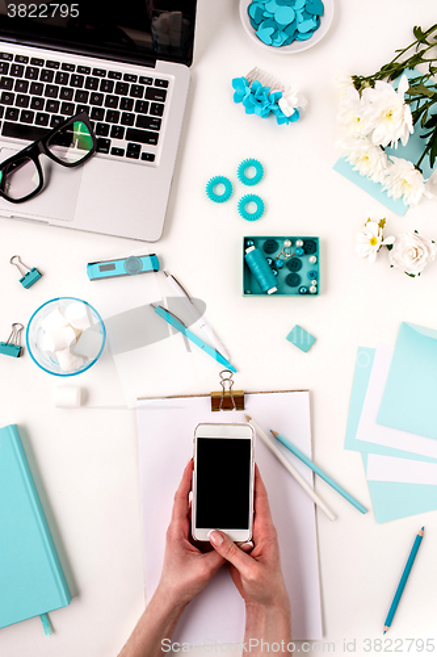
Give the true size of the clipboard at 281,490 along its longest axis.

31.8 centimetres

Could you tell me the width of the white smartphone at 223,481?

6.8 centimetres

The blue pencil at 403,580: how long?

13.5 centimetres

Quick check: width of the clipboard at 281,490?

20.9 centimetres

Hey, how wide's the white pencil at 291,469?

0.7 centimetres

